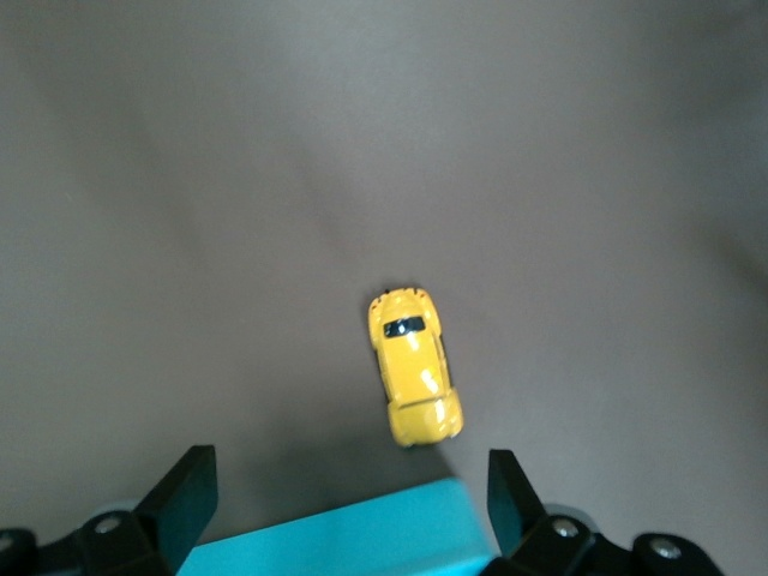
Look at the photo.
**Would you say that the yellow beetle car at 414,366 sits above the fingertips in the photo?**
yes

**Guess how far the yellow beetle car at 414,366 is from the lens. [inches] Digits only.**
11.4

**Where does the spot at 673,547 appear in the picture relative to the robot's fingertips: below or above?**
below

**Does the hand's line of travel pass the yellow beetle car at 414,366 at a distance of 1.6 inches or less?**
yes

